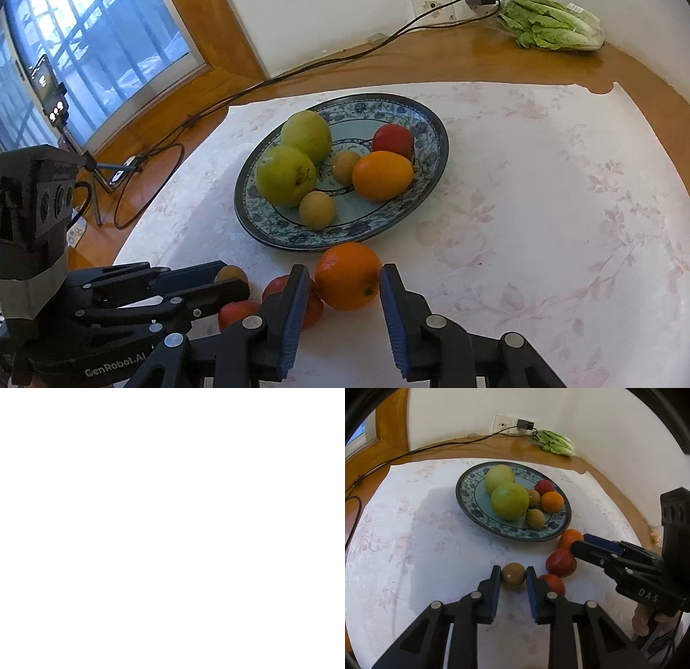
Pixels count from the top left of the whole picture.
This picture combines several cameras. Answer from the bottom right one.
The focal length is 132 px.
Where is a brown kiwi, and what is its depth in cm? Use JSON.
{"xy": [513, 575], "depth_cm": 11.2}
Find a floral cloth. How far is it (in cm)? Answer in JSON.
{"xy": [409, 552], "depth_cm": 11.3}
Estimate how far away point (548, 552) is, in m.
0.159
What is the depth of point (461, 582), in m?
0.114
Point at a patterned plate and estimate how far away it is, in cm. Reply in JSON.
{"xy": [483, 515], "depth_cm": 15.6}
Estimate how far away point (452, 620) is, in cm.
6.3
